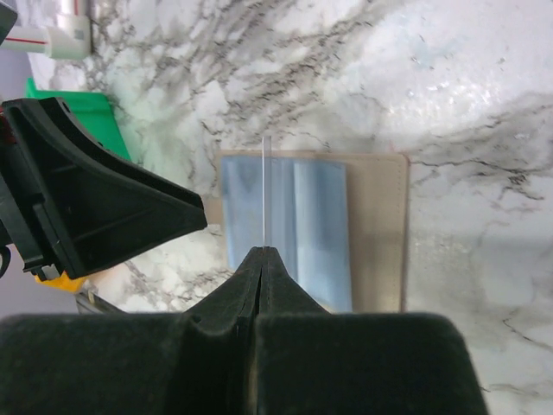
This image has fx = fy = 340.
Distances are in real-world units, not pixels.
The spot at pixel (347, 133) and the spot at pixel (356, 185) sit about 0.030 m from each other.
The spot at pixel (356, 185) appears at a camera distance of 0.196 m.
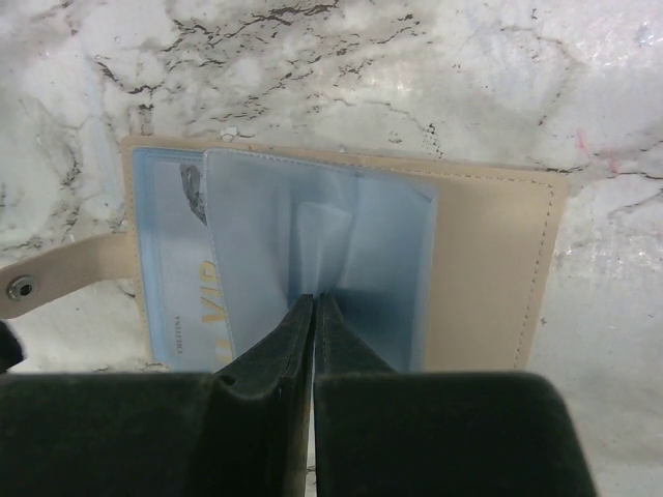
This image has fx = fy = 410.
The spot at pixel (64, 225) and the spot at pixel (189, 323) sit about 0.078 m from each other.
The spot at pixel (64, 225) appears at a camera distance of 0.190 m.
